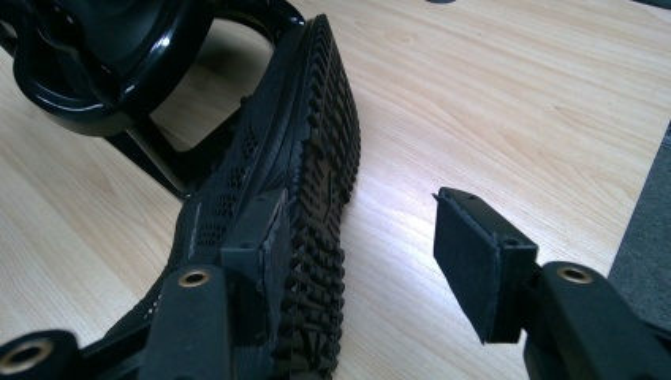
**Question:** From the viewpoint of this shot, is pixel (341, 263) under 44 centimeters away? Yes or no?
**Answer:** Yes.

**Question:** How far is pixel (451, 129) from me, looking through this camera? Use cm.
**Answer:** 28.8 centimeters.

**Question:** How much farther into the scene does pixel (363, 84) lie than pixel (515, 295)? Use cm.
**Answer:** 25.2 centimeters.

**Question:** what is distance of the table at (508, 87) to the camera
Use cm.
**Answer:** 30.7 centimeters.

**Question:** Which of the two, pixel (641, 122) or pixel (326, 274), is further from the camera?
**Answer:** Pixel (641, 122).

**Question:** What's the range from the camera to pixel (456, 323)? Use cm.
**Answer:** 21.1 centimeters.

